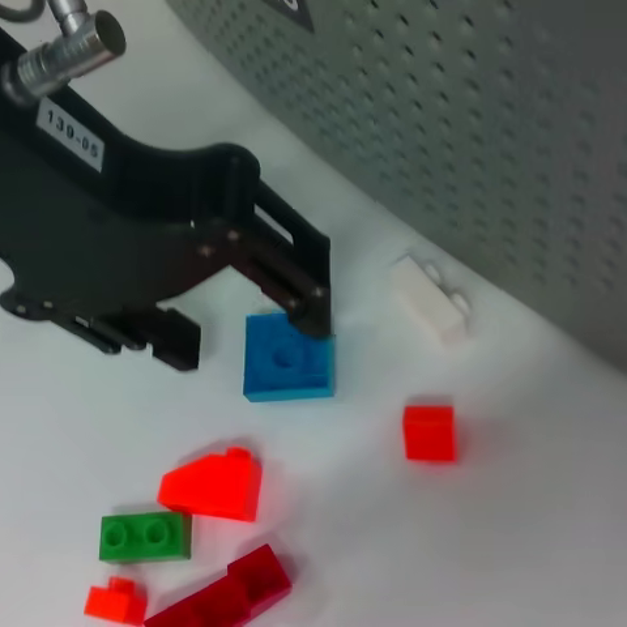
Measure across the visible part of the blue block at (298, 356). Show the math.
Real size: about 3.3 cm
Edges: (244, 356), (333, 356)
Size in pixels = 333 - 244 = 89 px
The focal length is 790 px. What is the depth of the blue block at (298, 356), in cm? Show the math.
Depth = focal length * real size / size in pixels = 790 * 3.3 / 89 = 29.3 cm
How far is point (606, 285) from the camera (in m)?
0.21
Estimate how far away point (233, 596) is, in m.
0.26
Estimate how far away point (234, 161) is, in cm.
22.3
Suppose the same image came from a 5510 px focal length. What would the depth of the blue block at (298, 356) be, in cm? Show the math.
Depth = focal length * real size / size in pixels = 5510 * 3.3 / 89 = 204.3 cm
